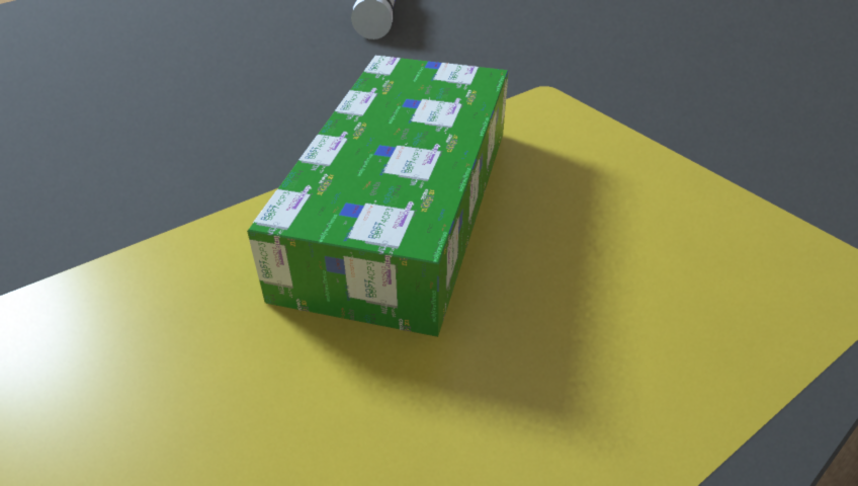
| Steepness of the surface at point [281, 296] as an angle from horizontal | 90 deg |
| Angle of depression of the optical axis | 41 deg |
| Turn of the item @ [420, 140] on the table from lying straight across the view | 76 deg |
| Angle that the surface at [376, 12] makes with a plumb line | 0 deg |
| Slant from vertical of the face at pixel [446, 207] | 90 deg |
